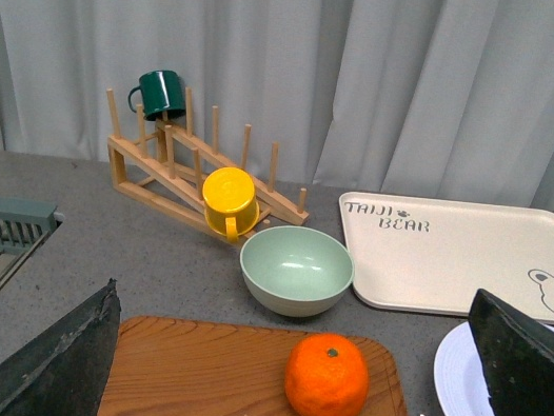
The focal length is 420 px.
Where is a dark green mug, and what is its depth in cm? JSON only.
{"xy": [160, 92], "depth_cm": 67.2}
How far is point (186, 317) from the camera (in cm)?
48.4
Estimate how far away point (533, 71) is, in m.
0.629
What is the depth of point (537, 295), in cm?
55.9
